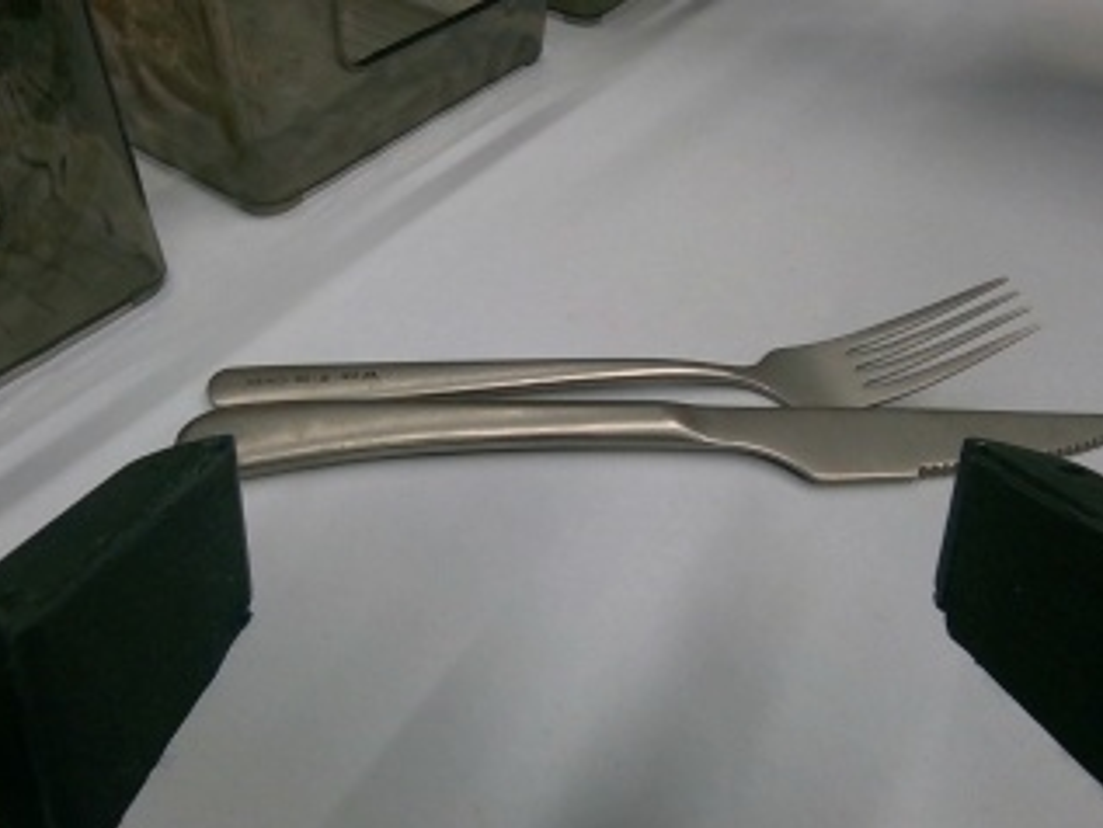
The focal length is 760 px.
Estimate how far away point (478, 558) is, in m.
0.152
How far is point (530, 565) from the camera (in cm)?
15.2
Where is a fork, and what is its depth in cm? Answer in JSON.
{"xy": [854, 370], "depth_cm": 19.7}
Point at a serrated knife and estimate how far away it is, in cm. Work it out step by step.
Pixel: (840, 443)
Edges: (179, 435), (1094, 446)
Size in pixels = sqrt((1094 - 179)**2 + (446 - 435)**2) = 915 px
Actual size ~ 21.6 cm
Distance from the camera = focal length * actual size / size in pixels = 760 * 21.6 / 915 = 17.9 cm
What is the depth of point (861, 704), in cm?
13.8
